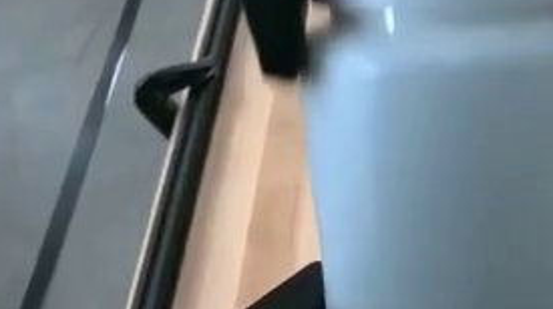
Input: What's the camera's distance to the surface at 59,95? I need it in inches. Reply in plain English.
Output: Relative to the camera, the surface at 59,95 sits at a depth of 96.2in.
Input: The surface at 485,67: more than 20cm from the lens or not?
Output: no
